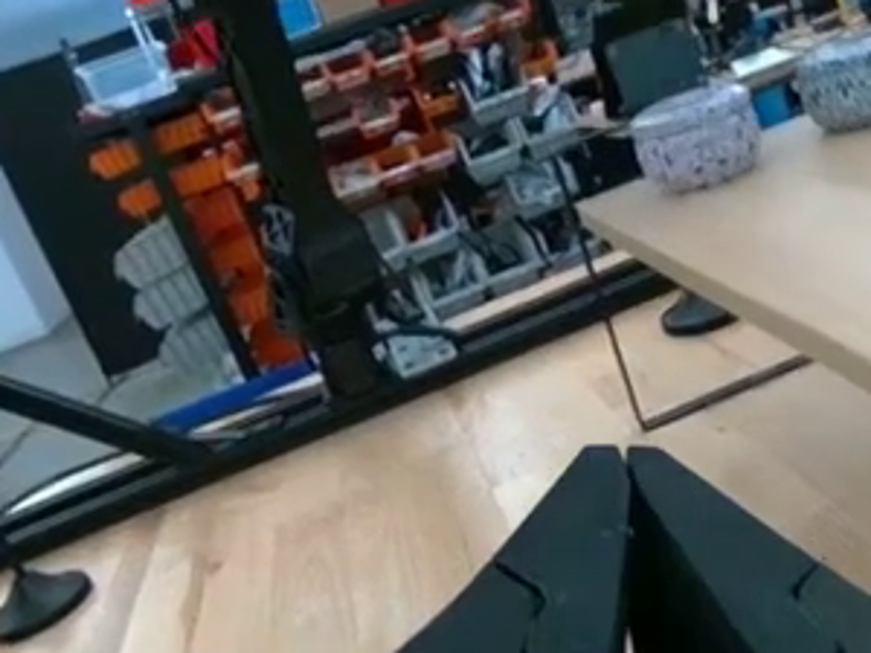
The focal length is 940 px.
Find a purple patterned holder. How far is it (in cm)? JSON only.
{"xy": [698, 129], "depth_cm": 45.7}
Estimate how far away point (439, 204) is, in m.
2.60
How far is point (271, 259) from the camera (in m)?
0.74
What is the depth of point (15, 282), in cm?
455.3
